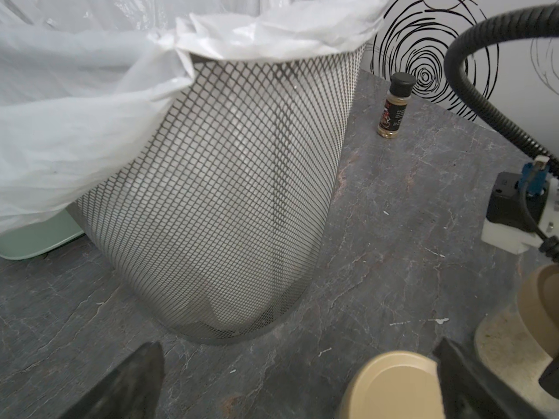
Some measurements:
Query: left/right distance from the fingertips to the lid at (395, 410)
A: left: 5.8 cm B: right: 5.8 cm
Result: B: right: 5.8 cm
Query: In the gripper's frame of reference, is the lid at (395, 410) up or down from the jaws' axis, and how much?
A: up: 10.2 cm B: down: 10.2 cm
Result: B: down: 10.2 cm
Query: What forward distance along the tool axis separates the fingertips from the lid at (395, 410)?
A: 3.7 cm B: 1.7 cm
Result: A: 3.7 cm
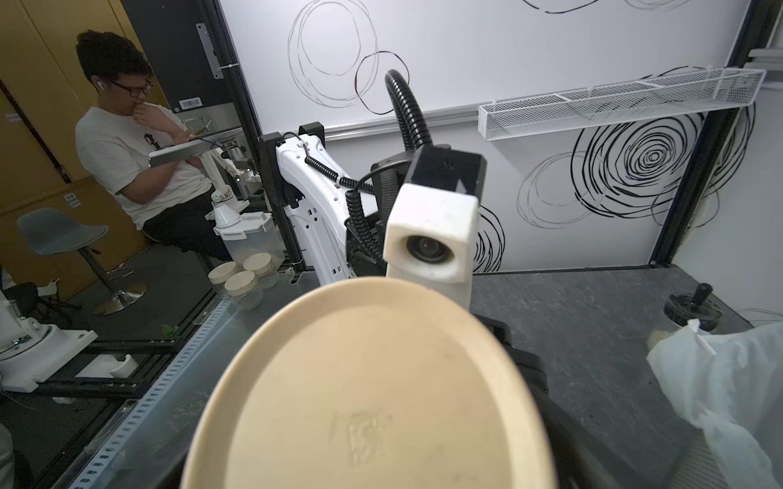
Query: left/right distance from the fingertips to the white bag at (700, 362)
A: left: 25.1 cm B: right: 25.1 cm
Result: B: right: 25.1 cm
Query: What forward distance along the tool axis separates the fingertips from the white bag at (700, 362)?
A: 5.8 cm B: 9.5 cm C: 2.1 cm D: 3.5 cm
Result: B: 9.5 cm
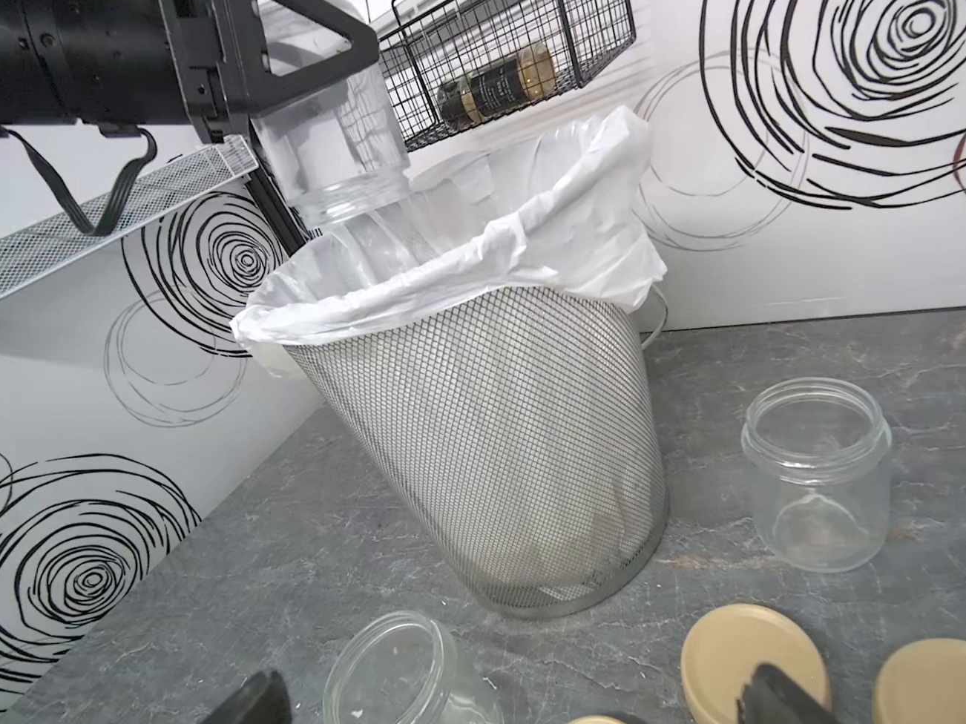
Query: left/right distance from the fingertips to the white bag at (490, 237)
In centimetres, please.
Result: left: 1.5 cm
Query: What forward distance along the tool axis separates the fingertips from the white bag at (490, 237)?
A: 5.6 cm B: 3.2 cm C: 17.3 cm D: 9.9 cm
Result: C: 17.3 cm
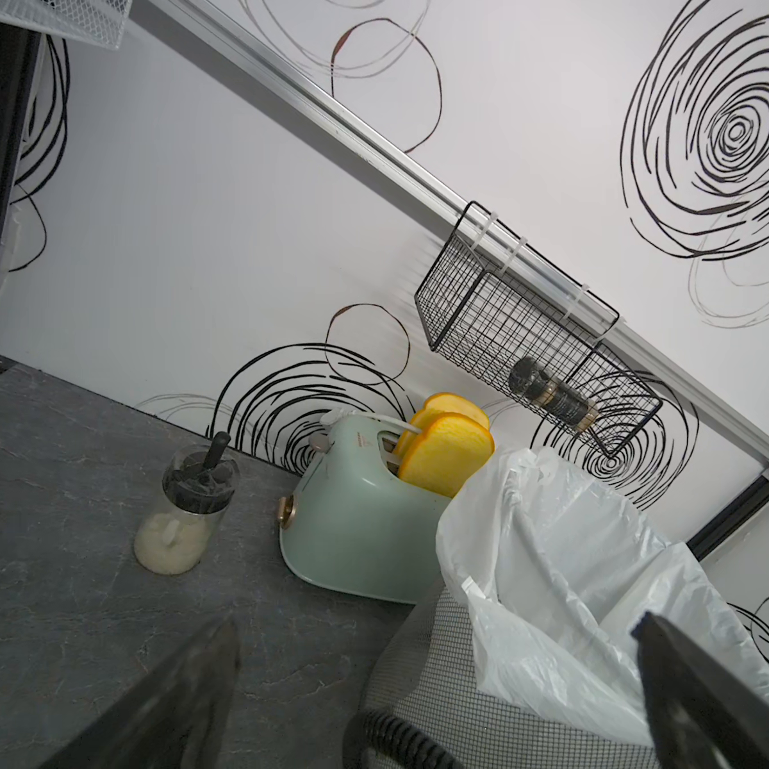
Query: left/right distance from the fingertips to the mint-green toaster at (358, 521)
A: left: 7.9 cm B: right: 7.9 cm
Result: A: left: 7.9 cm
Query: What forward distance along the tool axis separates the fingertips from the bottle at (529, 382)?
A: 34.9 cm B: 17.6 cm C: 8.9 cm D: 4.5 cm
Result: A: 34.9 cm
